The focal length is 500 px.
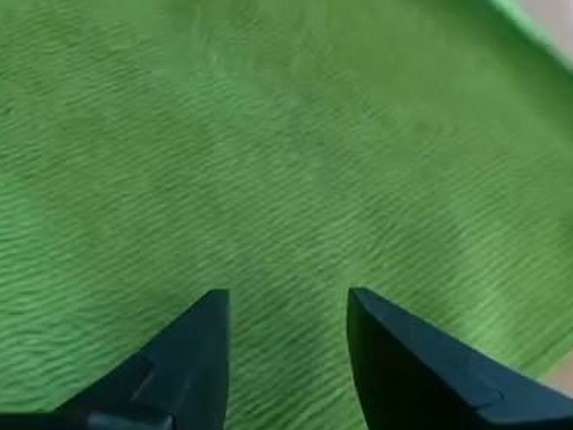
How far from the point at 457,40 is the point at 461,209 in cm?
6.2

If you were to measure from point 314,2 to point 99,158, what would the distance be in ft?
0.281

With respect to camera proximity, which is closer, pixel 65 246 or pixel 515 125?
pixel 65 246

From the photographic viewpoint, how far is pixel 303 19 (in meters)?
0.156

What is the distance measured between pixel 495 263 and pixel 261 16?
0.098 metres

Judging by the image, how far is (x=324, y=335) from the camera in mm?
118

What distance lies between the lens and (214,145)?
13.1 cm

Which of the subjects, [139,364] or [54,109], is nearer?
[139,364]

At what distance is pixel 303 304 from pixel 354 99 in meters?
0.064

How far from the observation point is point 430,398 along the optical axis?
6.9 centimetres

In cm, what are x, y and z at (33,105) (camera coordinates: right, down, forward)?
(-6.5, -2.8, 12.3)

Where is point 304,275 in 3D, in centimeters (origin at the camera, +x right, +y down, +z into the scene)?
(0.4, 1.5, 12.3)

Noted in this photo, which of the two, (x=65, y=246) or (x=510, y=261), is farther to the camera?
(x=510, y=261)

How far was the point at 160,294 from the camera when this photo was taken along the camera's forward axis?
0.369 ft

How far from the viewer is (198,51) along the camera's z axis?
142 mm

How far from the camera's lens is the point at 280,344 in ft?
0.375

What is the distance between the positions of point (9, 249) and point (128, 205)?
2.9 centimetres

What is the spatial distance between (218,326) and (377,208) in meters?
0.064

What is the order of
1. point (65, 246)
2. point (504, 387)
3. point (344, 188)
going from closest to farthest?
1. point (504, 387)
2. point (65, 246)
3. point (344, 188)

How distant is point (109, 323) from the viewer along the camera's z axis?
107 mm

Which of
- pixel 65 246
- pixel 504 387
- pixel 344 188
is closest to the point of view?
pixel 504 387

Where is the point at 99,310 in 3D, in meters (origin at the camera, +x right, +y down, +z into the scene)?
(-0.042, 0.021, 0.107)

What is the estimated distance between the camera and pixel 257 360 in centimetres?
11.1
